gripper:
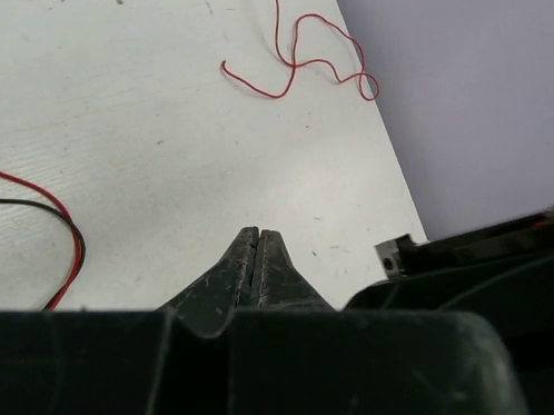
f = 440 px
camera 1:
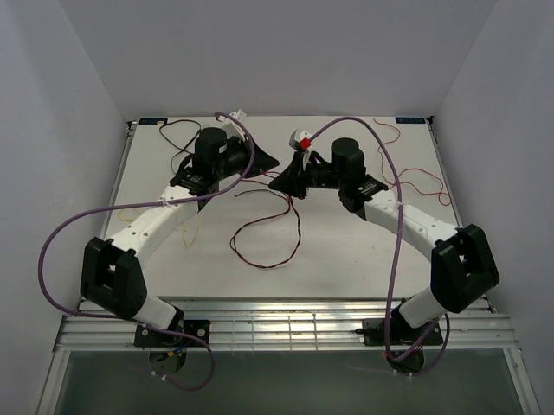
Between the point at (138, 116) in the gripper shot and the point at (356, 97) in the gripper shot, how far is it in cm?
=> 37.8 centimeters
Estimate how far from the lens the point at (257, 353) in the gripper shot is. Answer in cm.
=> 3.4 centimeters
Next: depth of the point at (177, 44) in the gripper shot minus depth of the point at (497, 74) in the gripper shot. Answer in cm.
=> -17.0 centimeters
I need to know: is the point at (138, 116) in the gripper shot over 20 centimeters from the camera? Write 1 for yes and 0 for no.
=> 1
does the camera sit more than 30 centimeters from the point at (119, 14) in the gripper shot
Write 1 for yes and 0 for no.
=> 1
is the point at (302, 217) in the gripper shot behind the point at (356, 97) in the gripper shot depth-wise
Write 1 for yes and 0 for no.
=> 0
